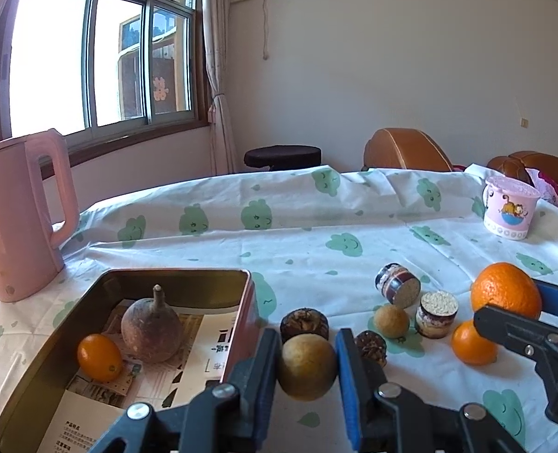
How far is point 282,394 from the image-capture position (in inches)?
6.29

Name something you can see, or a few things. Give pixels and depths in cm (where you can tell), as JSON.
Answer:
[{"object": "open pink tin", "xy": [248, 315], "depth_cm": 18.7}, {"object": "pink kettle", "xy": [19, 213]}, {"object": "small orange fruit", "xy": [100, 358], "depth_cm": 15.8}, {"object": "tan round fruit", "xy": [306, 367], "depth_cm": 9.3}, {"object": "brown pear-shaped fruit", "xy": [151, 329], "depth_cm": 17.1}, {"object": "pink cartoon cup", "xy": [510, 206], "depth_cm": 32.8}]

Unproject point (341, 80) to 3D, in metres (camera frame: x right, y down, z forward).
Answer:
(0.501, -1.294, 2.192)

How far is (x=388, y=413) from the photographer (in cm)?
6.2

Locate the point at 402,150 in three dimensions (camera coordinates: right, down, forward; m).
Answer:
(0.599, -0.392, 1.277)

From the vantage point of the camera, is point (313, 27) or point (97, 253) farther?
point (313, 27)

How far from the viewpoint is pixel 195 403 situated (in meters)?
0.066

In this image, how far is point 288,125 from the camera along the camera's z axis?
2.433m

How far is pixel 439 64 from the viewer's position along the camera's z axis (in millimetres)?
1909

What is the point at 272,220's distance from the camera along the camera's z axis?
0.400 metres

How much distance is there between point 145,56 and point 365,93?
1.755 m

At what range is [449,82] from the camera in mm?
1944

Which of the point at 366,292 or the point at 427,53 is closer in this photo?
the point at 366,292

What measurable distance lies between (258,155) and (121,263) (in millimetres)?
1842

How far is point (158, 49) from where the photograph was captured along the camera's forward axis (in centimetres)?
162.8

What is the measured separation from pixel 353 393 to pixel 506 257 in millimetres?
365

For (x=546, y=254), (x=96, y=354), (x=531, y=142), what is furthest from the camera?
(x=531, y=142)

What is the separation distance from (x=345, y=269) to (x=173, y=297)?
0.580 ft
